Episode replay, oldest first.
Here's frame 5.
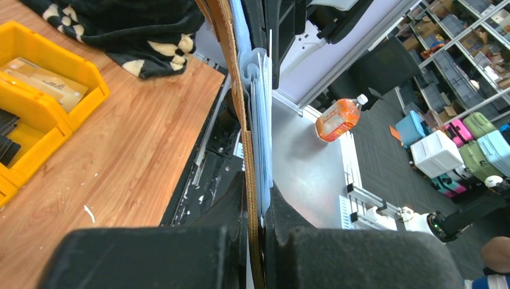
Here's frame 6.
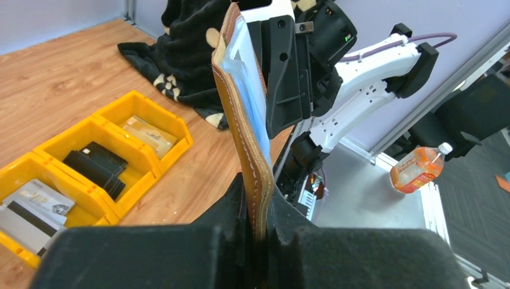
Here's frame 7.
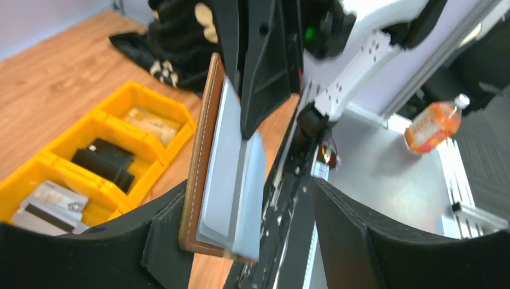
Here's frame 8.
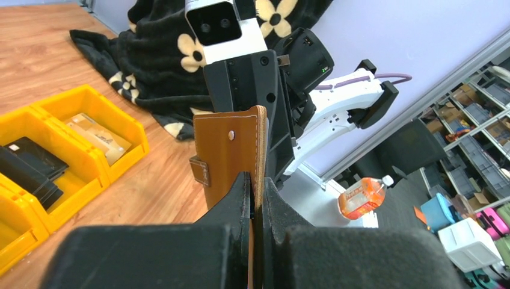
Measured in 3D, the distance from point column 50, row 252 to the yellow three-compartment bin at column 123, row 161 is 7.2 inches.
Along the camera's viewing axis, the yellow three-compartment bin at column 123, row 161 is 20.0 inches out.
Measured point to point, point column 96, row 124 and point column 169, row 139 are 6.7 inches apart.
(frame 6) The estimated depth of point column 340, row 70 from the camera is 16.1 inches.
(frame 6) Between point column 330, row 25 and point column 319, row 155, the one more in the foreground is point column 330, row 25.
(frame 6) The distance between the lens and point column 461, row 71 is 27.0 inches.
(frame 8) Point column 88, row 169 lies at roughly 17.8 inches from the camera.
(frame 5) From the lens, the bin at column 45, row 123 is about 16.7 inches away.
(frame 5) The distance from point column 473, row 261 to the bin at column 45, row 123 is 155.5 inches.
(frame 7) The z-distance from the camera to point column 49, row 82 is 24.9 inches.
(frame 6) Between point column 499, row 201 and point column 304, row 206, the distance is 131.3 inches.
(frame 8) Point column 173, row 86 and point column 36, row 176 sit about 13.8 inches from each other.
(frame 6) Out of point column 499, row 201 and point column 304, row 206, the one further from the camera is point column 499, row 201.
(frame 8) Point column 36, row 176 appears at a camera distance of 16.1 inches.
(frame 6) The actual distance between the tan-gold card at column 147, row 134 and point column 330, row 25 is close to 18.6 inches.
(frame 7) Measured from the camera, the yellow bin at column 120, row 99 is 22.6 inches away.
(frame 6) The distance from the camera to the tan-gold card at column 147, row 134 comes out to 23.8 inches.
